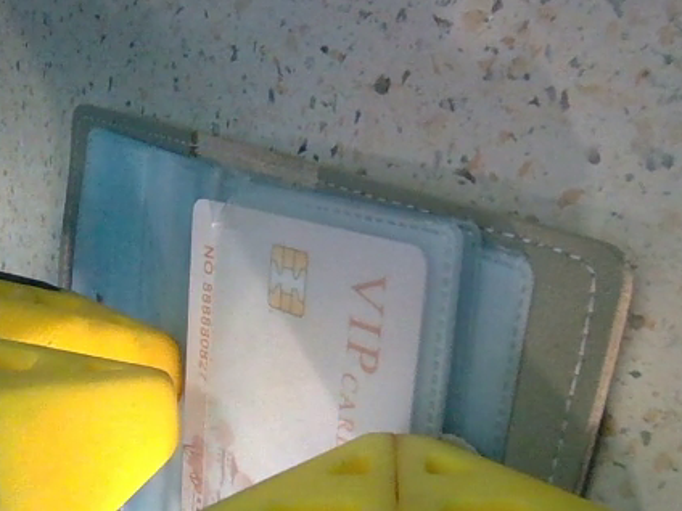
What is the depth value of the spot at pixel (578, 110) in centimeters? A rough figure will do.
=> 9 cm.
In three-dimensional space, how far apart are the spot at pixel (658, 460) and the card holder at (568, 325) in centimeters? A rough figure will do.
=> 2 cm.
The spot at pixel (629, 42) to the spot at pixel (243, 132), how far in centimeters? A rough figure will do.
=> 8 cm.
From the camera, how far is the card holder at (568, 325) in centimeters? A rough figure will do.
=> 8 cm.
does the camera sit more than 7.3 cm from the spot at pixel (119, 4)
=> Yes.
Pick the nearer of the spot at pixel (61, 127) and the spot at pixel (658, 460).
=> The spot at pixel (658, 460).
Checking: how far is the spot at pixel (243, 132) from my camera right now in centimeters? A rough figure will do.
=> 14 cm.
How distant is the spot at pixel (119, 4) from the spot at pixel (613, 254) in centimeters? A rough figure will do.
=> 15 cm.
